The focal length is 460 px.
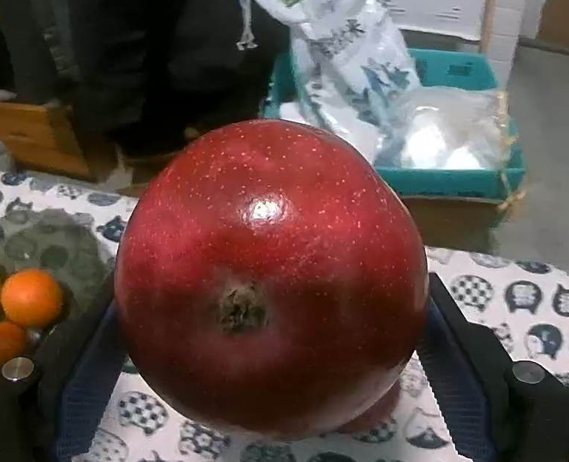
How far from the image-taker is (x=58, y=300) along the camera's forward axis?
0.395 metres

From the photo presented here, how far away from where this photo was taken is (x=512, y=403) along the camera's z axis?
2.75 inches

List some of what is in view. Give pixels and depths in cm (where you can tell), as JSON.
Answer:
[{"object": "large red apple", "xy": [269, 275], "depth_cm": 7.3}, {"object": "dark glass plate", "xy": [35, 243]}]

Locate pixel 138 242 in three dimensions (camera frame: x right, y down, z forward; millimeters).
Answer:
(-27, 3, 84)

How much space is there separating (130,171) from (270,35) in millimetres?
550

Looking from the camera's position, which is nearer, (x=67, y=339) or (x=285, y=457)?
(x=67, y=339)

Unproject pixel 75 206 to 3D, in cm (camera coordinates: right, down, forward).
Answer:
(-23.6, -2.3, 48.1)

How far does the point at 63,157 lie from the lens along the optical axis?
0.959 meters

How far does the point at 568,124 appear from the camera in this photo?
1.149 metres

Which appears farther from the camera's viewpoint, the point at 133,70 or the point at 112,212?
the point at 133,70

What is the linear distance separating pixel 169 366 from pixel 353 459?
31.0 cm

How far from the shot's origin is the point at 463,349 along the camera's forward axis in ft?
0.269

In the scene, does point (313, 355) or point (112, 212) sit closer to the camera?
point (313, 355)

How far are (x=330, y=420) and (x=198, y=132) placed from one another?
933 mm

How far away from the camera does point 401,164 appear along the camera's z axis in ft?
1.867

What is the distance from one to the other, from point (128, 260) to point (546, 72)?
64.23 inches

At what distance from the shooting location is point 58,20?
1.875ft

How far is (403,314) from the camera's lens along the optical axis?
0.082 m
